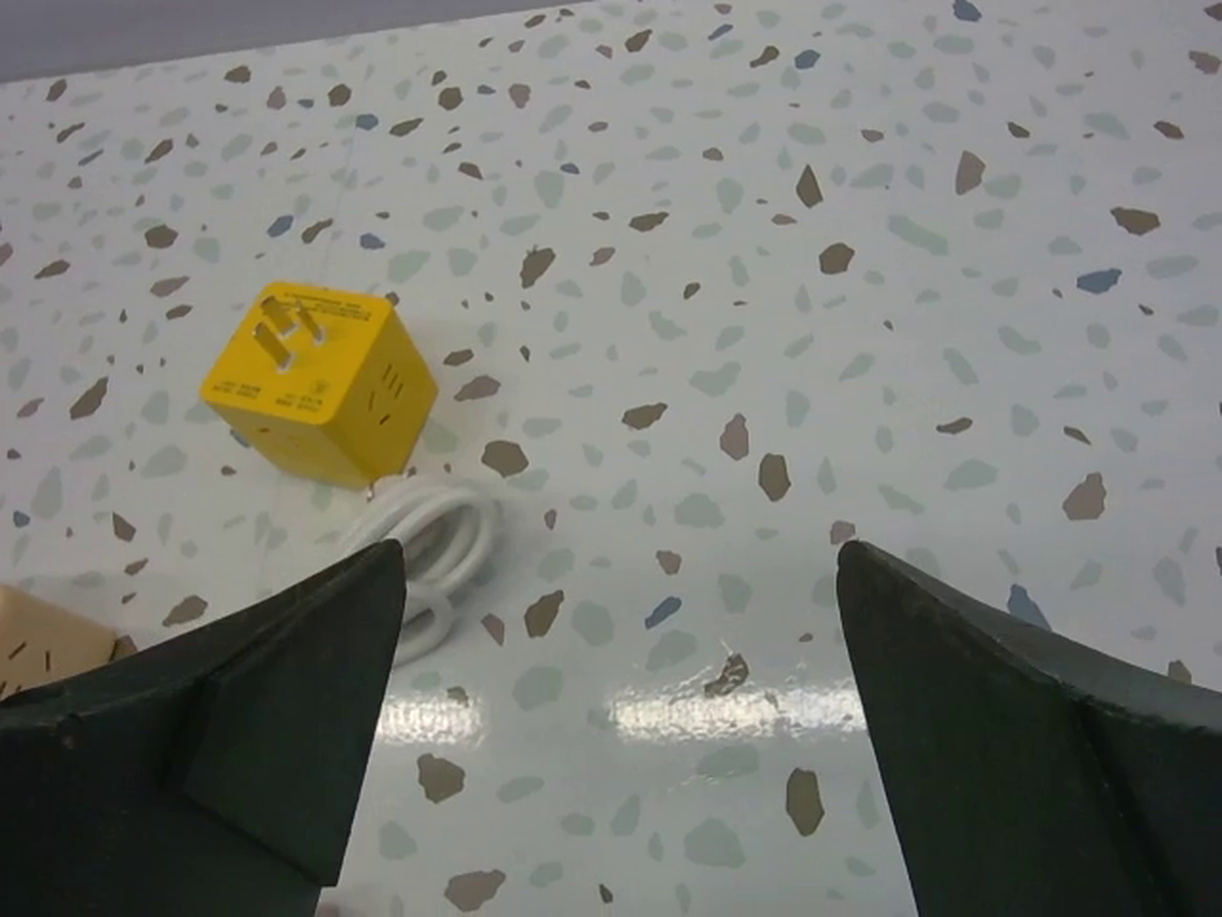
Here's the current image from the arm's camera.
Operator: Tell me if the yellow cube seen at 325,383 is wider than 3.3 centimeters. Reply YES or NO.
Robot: YES
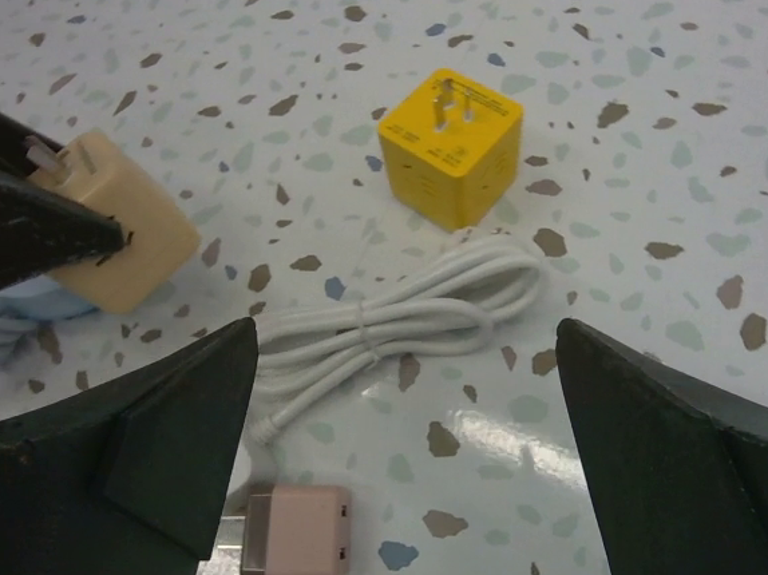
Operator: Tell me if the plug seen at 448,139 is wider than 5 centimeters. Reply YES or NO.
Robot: YES
